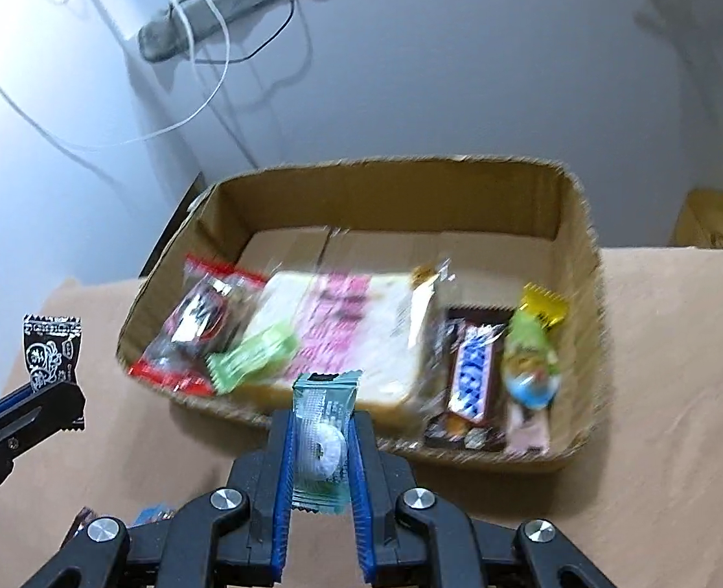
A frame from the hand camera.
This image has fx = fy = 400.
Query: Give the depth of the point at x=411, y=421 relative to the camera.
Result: 17.9 centimetres
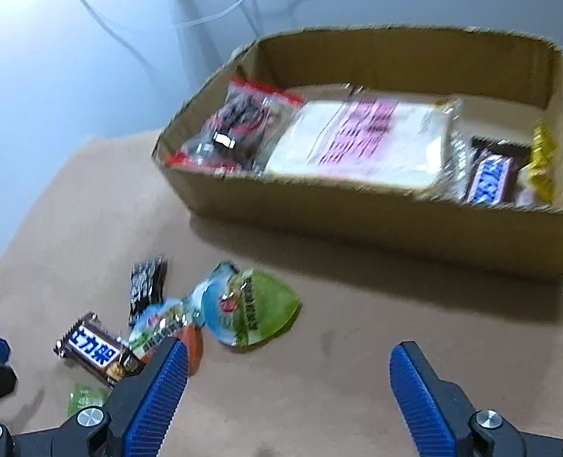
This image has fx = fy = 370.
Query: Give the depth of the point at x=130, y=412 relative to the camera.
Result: 7.2 centimetres
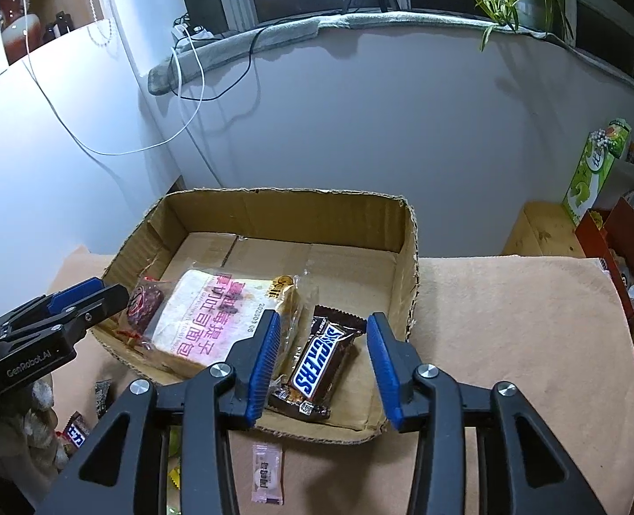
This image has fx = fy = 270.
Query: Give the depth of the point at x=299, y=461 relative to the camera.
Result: 15.1 centimetres
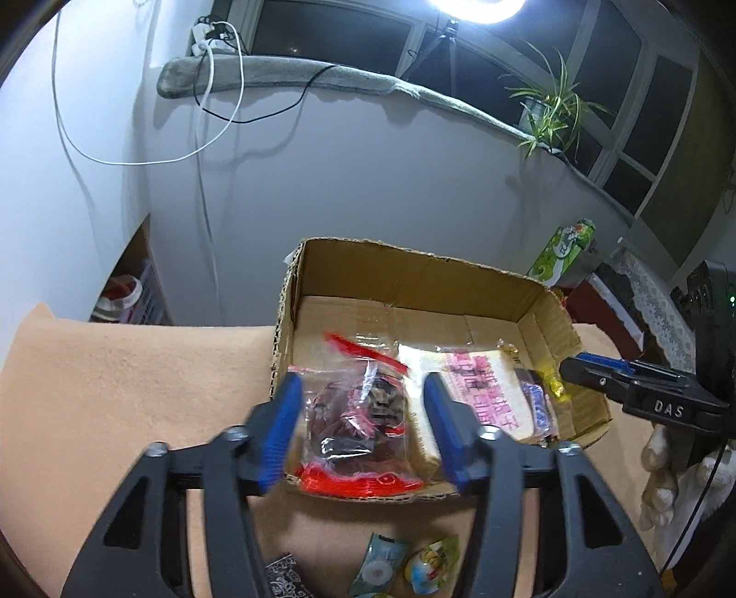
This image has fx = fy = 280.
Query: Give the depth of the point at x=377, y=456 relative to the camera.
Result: 12.0 centimetres
